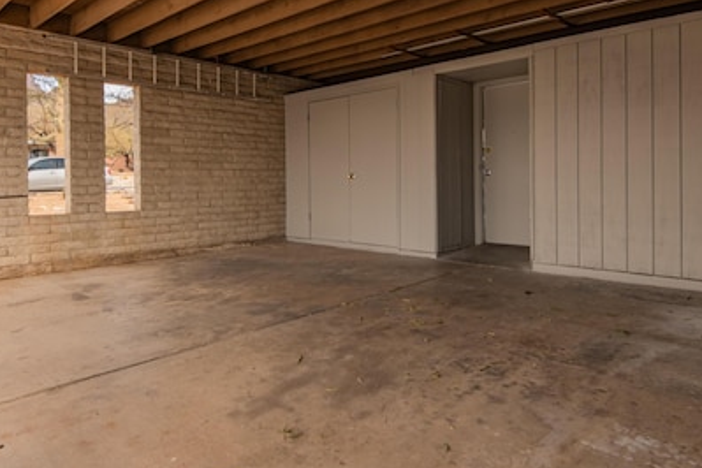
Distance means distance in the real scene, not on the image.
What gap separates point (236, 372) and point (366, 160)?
4.80 m

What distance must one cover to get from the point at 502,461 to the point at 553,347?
1.46m

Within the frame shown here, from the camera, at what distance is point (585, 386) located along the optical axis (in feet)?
9.05

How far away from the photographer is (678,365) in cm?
306

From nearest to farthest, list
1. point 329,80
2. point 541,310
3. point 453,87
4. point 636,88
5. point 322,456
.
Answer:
point 322,456 < point 541,310 < point 636,88 < point 453,87 < point 329,80

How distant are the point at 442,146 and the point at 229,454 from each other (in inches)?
205

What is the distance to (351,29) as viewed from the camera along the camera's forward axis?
554 cm

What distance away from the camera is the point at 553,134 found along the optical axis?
5.55m

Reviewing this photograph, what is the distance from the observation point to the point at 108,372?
2852 mm

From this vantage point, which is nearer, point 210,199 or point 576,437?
point 576,437

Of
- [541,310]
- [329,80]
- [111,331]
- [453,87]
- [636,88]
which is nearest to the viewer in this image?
[111,331]

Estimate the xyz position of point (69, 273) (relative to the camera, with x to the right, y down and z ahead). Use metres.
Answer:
(-3.24, 0.44, 5.65)

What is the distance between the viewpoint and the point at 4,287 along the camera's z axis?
16.2ft

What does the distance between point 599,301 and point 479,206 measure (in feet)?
10.3

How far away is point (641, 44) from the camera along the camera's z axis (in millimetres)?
4898

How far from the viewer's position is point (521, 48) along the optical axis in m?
5.64

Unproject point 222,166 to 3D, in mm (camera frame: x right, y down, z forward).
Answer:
(-1922, -1026, 7296)

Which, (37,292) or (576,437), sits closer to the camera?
(576,437)

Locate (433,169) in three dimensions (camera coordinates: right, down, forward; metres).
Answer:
(1.06, -0.85, 6.47)

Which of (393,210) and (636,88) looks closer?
(636,88)

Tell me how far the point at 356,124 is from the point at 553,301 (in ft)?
12.9

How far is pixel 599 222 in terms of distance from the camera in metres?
5.37

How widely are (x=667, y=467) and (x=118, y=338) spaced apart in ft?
10.1
